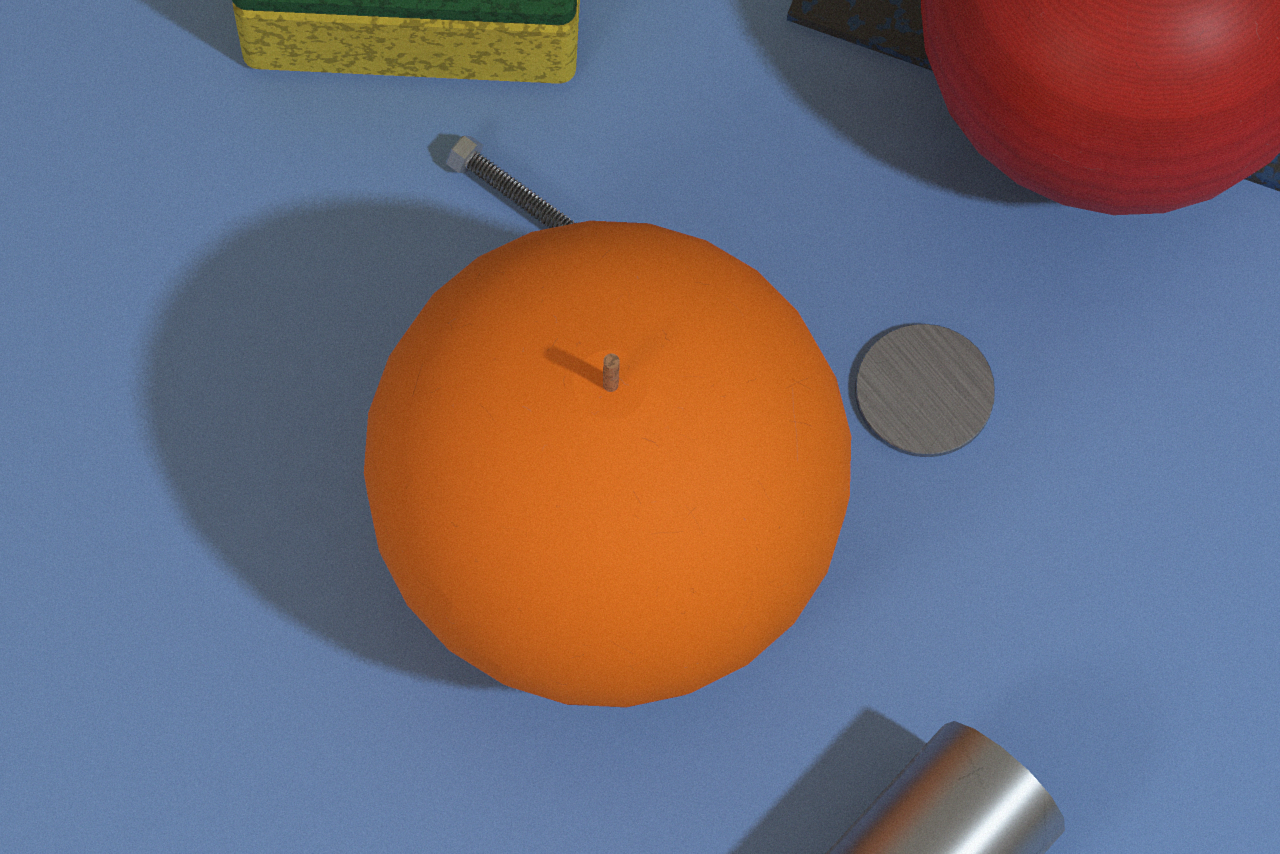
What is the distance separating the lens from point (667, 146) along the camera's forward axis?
645 mm

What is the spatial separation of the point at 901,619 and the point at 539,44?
0.402 ft

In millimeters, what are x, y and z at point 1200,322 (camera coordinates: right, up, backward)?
(102, 19, -635)

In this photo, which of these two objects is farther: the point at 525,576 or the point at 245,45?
the point at 245,45

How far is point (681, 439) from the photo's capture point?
547 mm

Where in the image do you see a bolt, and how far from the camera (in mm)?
(503, 182), 636 mm

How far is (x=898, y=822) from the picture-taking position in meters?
0.58

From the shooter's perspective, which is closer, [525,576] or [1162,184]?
[525,576]

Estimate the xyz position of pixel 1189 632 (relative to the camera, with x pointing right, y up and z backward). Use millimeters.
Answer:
(97, -36, -614)

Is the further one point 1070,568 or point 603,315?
point 1070,568

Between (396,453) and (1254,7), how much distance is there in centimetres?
16.2

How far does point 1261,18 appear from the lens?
0.58 metres

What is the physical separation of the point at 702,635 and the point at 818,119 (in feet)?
0.42

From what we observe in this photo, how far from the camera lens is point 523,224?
0.64 metres

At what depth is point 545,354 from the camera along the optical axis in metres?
0.55

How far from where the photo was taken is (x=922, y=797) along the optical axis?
1.895ft

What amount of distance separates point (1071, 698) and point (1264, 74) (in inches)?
4.45

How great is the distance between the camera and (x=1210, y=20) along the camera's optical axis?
22.90 inches
